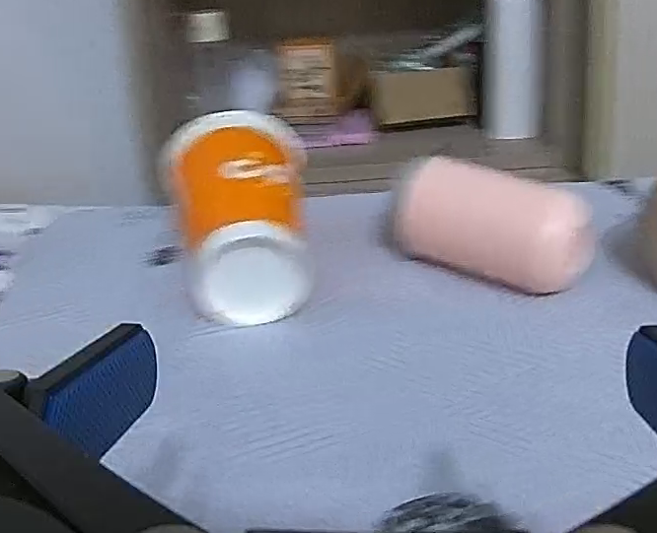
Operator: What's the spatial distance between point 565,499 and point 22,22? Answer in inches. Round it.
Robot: 44 inches.
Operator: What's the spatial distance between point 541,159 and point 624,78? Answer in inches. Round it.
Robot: 6 inches.
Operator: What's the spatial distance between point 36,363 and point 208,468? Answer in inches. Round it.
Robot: 5 inches.
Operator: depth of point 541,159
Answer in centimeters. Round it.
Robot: 84 centimeters.
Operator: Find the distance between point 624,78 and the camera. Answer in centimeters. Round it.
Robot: 72 centimeters.
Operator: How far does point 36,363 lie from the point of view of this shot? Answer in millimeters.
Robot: 383 millimeters.
